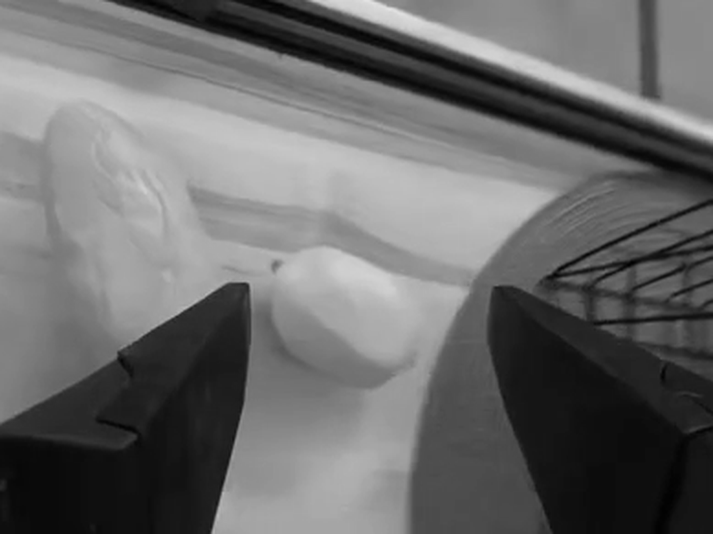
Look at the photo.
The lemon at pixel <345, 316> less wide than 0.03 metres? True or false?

False

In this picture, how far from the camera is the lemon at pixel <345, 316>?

0.22 metres

